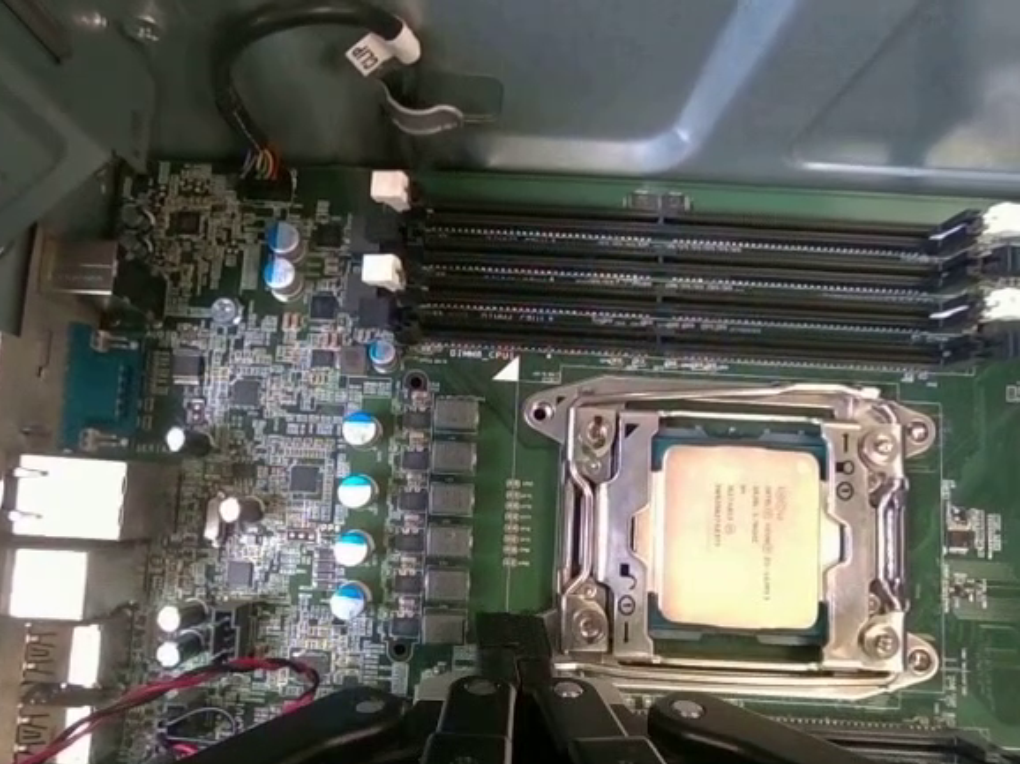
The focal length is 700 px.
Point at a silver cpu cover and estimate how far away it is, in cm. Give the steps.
Position in the image: (731, 551)
Edge pixels: (558, 538), (902, 538)
Size in pixels = 902 - 558 = 344 px
Actual size ≈ 8.2 cm
Distance from the camera = focal length * actual size / size in pixels = 700 * 8.2 / 344 = 16.7 cm
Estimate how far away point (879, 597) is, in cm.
16.3
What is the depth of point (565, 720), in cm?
10.5
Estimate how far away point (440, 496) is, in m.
0.17
